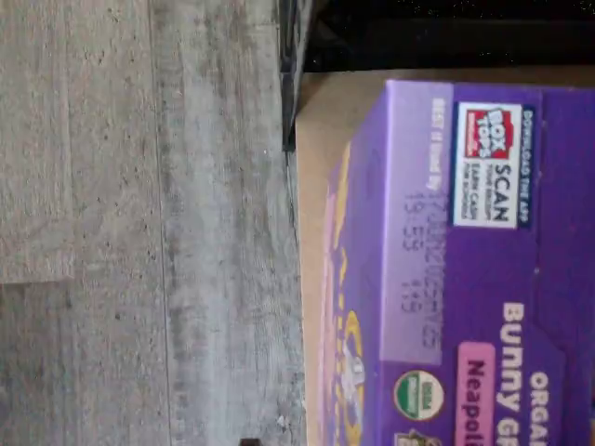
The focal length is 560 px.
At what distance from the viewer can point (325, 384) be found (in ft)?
0.700

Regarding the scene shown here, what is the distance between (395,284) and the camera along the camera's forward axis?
0.370 ft

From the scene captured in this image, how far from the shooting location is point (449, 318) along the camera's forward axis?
112 mm

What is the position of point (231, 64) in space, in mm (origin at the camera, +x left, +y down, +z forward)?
(50, -115, 384)

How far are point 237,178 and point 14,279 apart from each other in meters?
0.159

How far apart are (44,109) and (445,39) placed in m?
0.261

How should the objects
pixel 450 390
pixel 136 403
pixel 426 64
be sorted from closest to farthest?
pixel 450 390, pixel 426 64, pixel 136 403

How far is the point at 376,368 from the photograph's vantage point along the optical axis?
11.5cm

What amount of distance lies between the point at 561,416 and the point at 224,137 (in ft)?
1.009

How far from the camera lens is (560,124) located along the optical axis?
0.113 meters

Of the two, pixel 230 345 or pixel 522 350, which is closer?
pixel 522 350

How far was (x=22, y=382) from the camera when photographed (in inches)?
14.48

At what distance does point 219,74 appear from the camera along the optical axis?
1.256 ft

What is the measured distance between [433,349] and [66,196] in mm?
323

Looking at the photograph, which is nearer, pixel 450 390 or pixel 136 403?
pixel 450 390

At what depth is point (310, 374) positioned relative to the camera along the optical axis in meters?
0.313

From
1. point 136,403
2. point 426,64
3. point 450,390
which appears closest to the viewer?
point 450,390

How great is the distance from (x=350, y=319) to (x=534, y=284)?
0.170ft

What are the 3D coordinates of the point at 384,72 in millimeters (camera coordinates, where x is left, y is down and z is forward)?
(-44, -91, 317)

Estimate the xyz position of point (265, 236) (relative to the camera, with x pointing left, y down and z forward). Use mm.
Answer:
(28, 2, 383)

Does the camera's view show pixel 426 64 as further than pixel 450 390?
Yes

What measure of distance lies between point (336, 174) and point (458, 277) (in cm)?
12.3

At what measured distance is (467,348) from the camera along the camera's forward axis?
11.2cm
